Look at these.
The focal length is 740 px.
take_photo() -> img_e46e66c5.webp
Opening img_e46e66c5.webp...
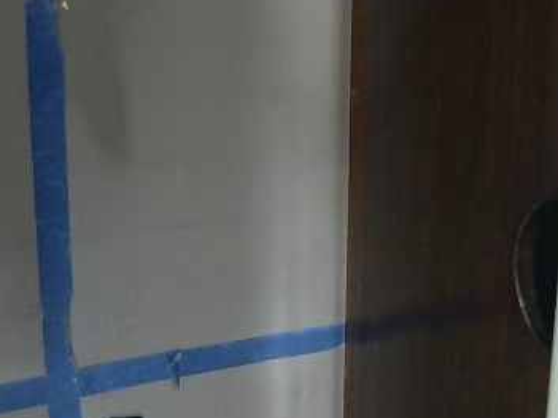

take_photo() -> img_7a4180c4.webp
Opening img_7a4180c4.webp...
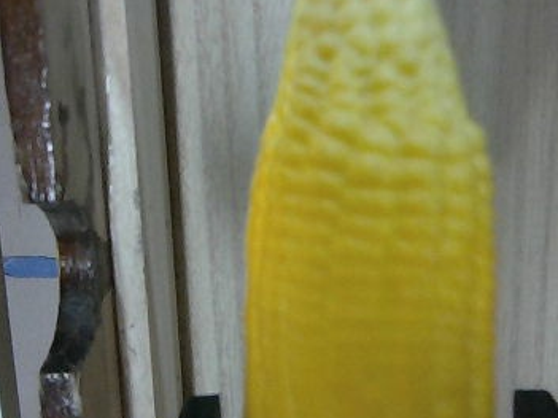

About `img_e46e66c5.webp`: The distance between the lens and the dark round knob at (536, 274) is 174 mm.
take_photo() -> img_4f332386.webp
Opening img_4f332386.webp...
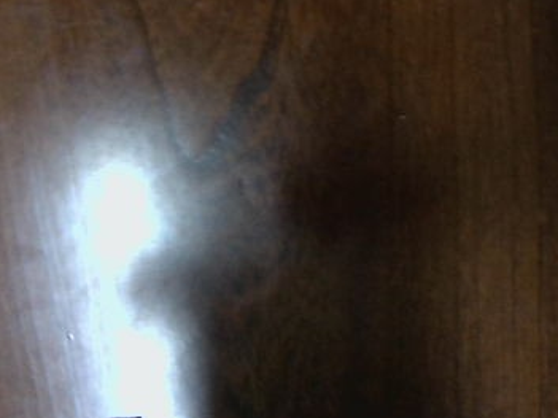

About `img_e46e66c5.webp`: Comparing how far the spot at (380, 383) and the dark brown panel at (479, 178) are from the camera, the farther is the spot at (380, 383).
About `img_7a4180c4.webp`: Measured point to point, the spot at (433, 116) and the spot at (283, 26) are 40 mm apart.
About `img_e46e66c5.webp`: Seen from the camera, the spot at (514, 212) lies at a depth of 178 mm.
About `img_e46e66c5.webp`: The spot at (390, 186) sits 238 mm from the camera.
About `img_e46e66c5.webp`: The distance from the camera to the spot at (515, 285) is 180 mm.
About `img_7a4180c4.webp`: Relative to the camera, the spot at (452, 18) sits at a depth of 162 mm.
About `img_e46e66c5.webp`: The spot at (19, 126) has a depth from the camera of 223 mm.
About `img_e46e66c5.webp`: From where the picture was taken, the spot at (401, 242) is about 235 mm away.
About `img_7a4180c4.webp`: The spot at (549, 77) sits 165 mm from the camera.
